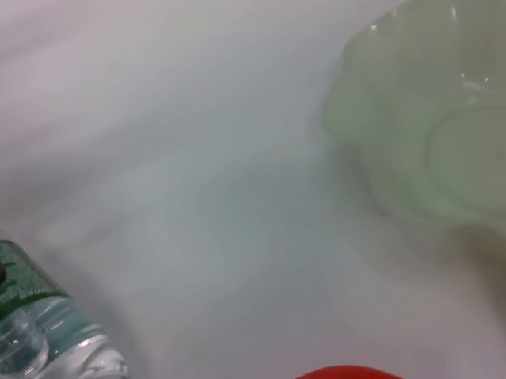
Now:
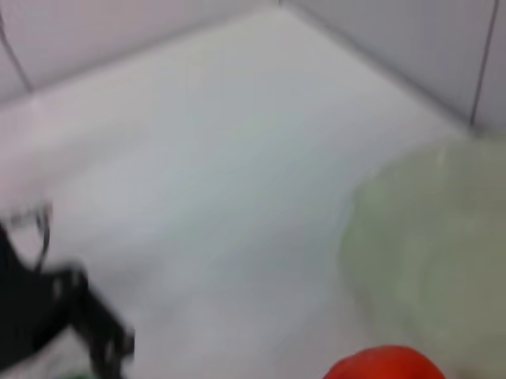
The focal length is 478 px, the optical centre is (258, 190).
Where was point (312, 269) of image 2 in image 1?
[291, 140]
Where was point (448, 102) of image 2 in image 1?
out of view
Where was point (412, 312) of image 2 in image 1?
[408, 185]
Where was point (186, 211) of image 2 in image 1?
[142, 78]
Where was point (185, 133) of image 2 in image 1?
out of view
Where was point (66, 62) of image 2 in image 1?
out of view
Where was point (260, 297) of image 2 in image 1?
[228, 172]
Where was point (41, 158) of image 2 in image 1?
out of view
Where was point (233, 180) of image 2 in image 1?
[200, 42]
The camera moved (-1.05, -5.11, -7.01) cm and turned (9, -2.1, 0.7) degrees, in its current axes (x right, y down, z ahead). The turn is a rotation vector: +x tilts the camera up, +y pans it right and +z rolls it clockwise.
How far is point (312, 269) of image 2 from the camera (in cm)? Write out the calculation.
Same point in image 1: (291, 140)
Lens distortion: small
Corrected for the turn = (291, 140) rotated by (-9, 2.1, -0.7) degrees = (308, 215)
Disparity in y = 215 − 269 = -54 px
Pixels from centre = 215 − 190 = 25 px
Depth = (focal length × move down − pixels from centre × move ahead) ÷ disparity = (478 × (-5.11) − 25 × (-7.01)) ÷ (-54) = (-2442.58 − (-175.25)) ÷ (-54) = -2267.33 ÷ (-54) = 42.0 cm
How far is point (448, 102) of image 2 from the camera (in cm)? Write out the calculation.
Same point in image 1: out of view, so can't triangulate
Depth ≈ 52.6 cm
